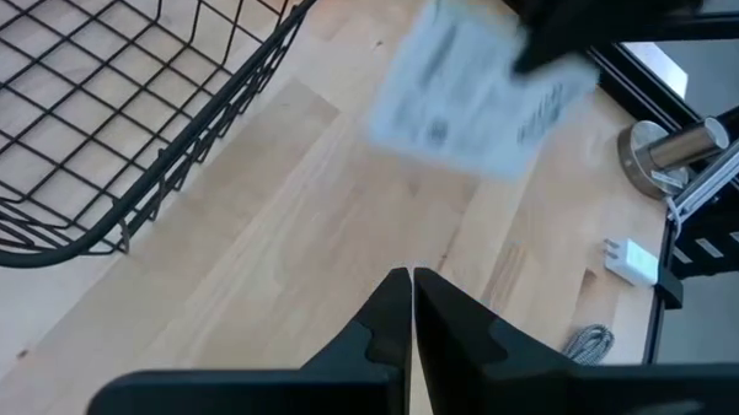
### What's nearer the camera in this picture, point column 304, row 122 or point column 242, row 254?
point column 242, row 254

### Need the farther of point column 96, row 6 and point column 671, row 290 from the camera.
Point column 671, row 290, it's more distant.

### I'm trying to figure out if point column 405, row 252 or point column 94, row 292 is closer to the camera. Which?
Point column 94, row 292.

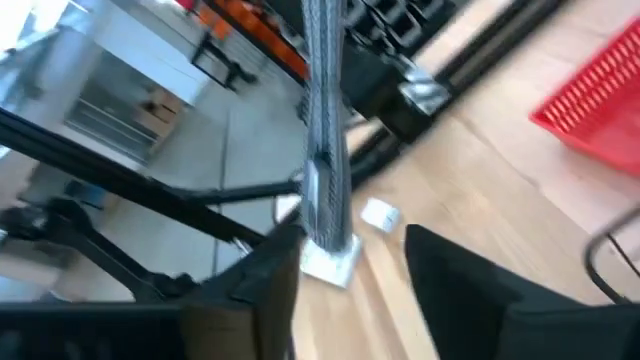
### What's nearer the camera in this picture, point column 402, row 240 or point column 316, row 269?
point column 402, row 240

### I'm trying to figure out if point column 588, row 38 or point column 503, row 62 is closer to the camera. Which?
Point column 588, row 38.

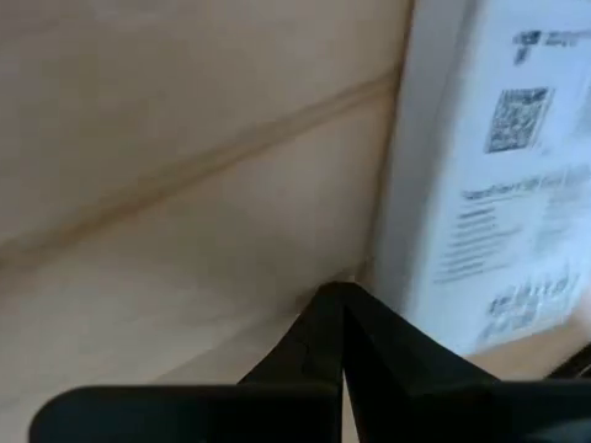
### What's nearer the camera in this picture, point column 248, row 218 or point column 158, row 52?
point column 158, row 52

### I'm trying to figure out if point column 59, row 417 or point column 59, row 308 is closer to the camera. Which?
Point column 59, row 417.

